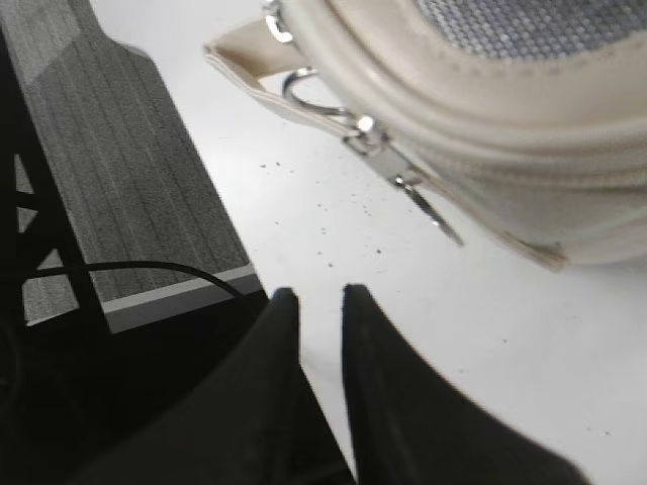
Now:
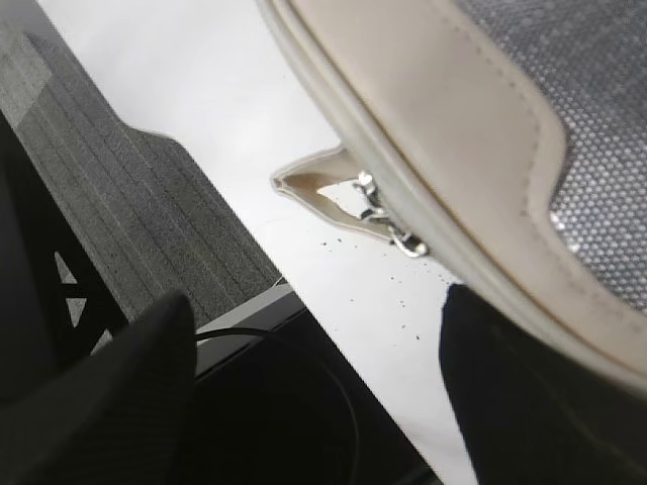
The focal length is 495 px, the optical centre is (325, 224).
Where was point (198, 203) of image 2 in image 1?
[193, 177]
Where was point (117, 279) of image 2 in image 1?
[101, 238]
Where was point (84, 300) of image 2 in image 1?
[34, 212]
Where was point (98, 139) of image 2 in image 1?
[111, 100]
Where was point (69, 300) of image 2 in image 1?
[19, 210]
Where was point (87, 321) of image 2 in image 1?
[34, 232]
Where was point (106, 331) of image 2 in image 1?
[54, 252]
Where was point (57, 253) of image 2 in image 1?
[17, 156]
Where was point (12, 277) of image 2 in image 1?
out of view
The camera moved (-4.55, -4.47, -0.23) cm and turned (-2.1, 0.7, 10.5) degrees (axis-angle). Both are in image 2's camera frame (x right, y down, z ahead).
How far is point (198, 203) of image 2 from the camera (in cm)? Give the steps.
Same point in image 1: (193, 177)
Lens distortion: small
With the camera's turn undone = (193, 177) rotated by (2.1, -0.7, -10.5) degrees = (178, 184)
Shift in x = 178 - 198 = -20 px
Pixels from centre = 178 - 325 = -147 px
Depth = (focal length · move right - pixels from centre · move ahead) / shift = (495 · (-4.55) - (-147) · (-0.23)) / (-20) = (-2252.25 - 33.81) / (-20) = -2286.06 / (-20) = 114.3 cm
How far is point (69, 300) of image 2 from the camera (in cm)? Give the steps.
Same point in image 1: (19, 210)
Lens distortion: small
With the camera's turn undone = (19, 210) rotated by (2.1, -0.7, -10.5) degrees = (12, 249)
Shift in x = 12 - 69 = -57 px
Pixels from centre = 12 - 325 = -313 px
Depth = (focal length · move right - pixels from centre · move ahead) / shift = (495 · (-4.55) - (-313) · (-0.23)) / (-57) = (-2252.25 - 71.99) / (-57) = -2324.24 / (-57) = 40.8 cm
